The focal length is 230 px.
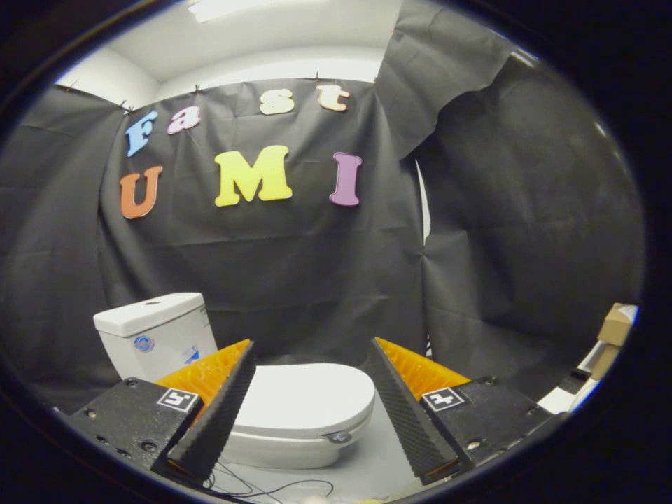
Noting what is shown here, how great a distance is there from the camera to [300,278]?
3.797ft

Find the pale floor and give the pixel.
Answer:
(379, 462)

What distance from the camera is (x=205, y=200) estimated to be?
3.357 ft

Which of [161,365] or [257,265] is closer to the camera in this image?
[161,365]

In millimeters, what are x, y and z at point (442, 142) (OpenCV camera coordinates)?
(438, -501, 728)

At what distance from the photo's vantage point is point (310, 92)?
1082 millimetres

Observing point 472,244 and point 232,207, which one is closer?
point 472,244

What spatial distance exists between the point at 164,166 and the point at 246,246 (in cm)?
81.0

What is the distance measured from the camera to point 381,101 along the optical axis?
1.076 meters

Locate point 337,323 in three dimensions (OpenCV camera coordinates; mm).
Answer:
(11, 450, 1195)

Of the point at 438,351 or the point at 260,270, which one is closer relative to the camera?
the point at 438,351

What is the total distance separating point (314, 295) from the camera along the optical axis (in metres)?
1.175

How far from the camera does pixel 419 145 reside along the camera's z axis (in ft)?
2.954

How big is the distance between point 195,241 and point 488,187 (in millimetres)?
1336

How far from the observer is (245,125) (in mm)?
1030

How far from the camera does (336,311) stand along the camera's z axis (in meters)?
1.195

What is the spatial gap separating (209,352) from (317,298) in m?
0.693

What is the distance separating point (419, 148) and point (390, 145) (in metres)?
0.209

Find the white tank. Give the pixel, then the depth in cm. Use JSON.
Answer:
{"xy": [155, 336], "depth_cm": 34.7}

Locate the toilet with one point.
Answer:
(281, 448)
